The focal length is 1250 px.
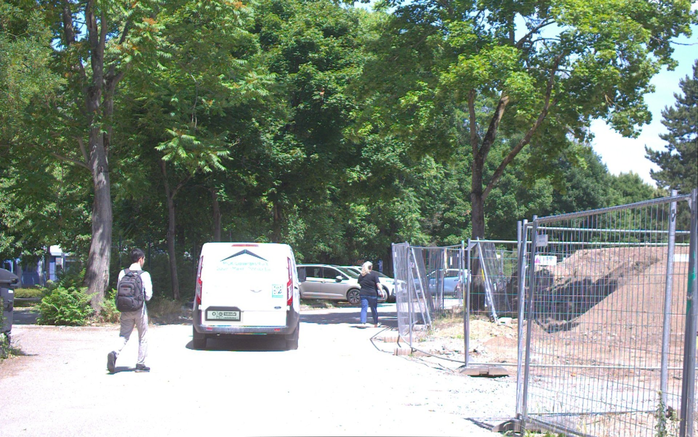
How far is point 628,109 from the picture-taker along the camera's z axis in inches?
1154

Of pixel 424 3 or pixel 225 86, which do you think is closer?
pixel 225 86

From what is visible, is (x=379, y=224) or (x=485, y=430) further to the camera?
(x=379, y=224)

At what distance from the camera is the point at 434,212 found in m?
66.5

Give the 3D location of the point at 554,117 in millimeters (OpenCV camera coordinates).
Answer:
(4860, -2249, 29140)

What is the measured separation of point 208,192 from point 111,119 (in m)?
12.0

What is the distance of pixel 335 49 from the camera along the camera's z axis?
40.2m

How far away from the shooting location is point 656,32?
86.9ft

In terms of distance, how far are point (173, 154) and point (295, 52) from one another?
7.26 meters

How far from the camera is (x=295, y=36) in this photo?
40.6 m

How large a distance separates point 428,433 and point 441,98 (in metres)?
18.3

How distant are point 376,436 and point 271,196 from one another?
31.6 metres

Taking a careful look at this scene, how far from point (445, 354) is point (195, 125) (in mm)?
10652

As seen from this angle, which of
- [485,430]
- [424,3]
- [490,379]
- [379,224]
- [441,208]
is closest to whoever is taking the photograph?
[485,430]

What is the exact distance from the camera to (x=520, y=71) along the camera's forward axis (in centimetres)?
2790

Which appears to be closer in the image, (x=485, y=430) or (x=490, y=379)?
(x=485, y=430)

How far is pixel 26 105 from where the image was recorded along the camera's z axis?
1822cm

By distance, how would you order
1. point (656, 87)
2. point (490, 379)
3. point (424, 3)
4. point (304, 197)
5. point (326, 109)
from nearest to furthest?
point (490, 379), point (656, 87), point (424, 3), point (304, 197), point (326, 109)

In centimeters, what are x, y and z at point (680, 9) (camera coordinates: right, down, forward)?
(766, -466, 2861)

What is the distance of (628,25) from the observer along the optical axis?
26834 mm

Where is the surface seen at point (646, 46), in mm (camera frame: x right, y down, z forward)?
(6571, -3649, 27329)

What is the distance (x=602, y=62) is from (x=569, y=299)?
8180mm

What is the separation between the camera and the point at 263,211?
41945 millimetres
